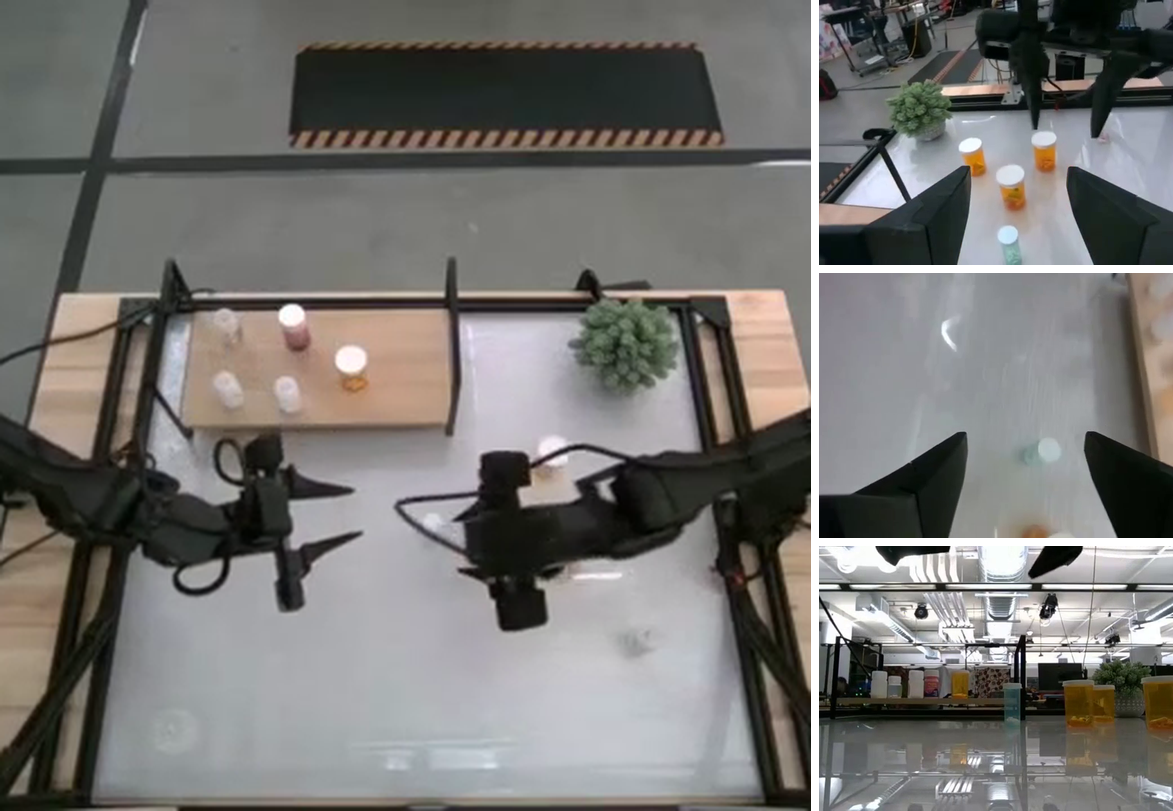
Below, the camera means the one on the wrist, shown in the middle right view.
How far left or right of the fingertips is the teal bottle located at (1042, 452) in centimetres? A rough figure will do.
2 right
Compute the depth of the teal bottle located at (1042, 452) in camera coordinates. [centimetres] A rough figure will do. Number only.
25
